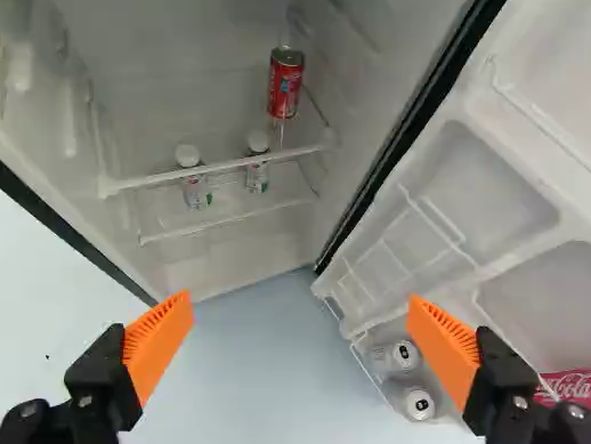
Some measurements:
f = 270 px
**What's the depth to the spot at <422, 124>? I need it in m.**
0.350 meters

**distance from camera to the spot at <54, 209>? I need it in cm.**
28.5 centimeters

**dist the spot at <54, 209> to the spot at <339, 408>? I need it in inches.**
26.5 inches

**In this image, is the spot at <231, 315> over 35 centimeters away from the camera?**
Yes

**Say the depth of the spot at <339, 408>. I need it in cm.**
62.2 centimeters

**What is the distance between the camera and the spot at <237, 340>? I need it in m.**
0.658 meters

